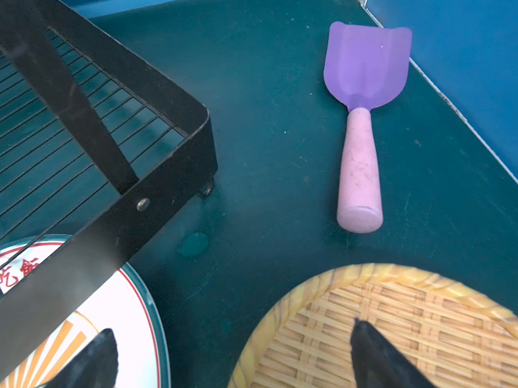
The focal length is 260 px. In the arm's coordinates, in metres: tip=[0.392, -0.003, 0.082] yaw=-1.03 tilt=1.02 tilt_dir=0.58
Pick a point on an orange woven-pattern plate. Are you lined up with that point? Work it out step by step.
Orange woven-pattern plate: pixel (486, 358)
Where the gripper would land if it went straight down: (233, 348)
Gap right in the image ≈ 0.128 m
Gap up in the image ≈ -0.006 m
Image right, in the arm's axes = (cos(yaw), sin(yaw)) = (cos(-1.03), sin(-1.03)) = (0.515, -0.857)
Image up, in the arm's axes = (-sin(yaw), cos(yaw)) = (0.857, 0.515)
Move = gap right × image right + gap up × image up = 0.128 × (0.515, -0.857) + (-0.006) × (0.857, 0.515) = (0.061, -0.113) m
New position = tip + move = (0.392, -0.003) + (0.061, -0.113) = (0.453, -0.116) m
Distance to move = √(0.061² + (-0.113)²) = 0.128 m
Lined up (within 0.02 m)? 0.128 ≥ 0.02, so no
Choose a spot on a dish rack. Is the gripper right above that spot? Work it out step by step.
Dish rack: pixel (20, 132)
Where the gripper would land if it went straight down: (233, 348)
Gap right in the image ≈ -0.190 m
Gap up in the image ≈ 0.162 m
Image right, in the arm's axes = (cos(yaw), sin(yaw)) = (cos(-1.03), sin(-1.03)) = (0.515, -0.857)
Image up, in the arm's axes = (-sin(yaw), cos(yaw)) = (0.857, 0.515)
Move = gap right × image right + gap up × image up = -0.190 × (0.515, -0.857) + 0.162 × (0.857, 0.515) = (0.041, 0.246) m
New position = tip + move = (0.392, -0.003) + (0.041, 0.246) = (0.433, 0.243) m
Distance to move = √(0.041² + 0.246²) = 0.249 m
Lined up (within 0.02 m)? 0.249 ≥ 0.02, so no
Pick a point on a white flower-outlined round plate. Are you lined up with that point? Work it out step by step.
White flower-outlined round plate: pixel (119, 307)
Where the gripper would land if it went straight down: (233, 348)
Gap right in the image ≈ -0.066 m
Gap up in the image ≈ 0.020 m
Image right, in the arm's axes = (cos(yaw), sin(yaw)) = (cos(-1.03), sin(-1.03)) = (0.515, -0.857)
Image up, in the arm's axes = (-sin(yaw), cos(yaw)) = (0.857, 0.515)
Move = gap right × image right + gap up × image up = -0.066 × (0.515, -0.857) + 0.020 × (0.857, 0.515) = (-0.017, 0.067) m
New position = tip + move = (0.392, -0.003) + (-0.017, 0.067) = (0.375, 0.064) m
Distance to move = √((-0.017)² + 0.067²) = 0.069 m
Lined up (within 0.02 m)? 0.069 ≥ 0.02, so no
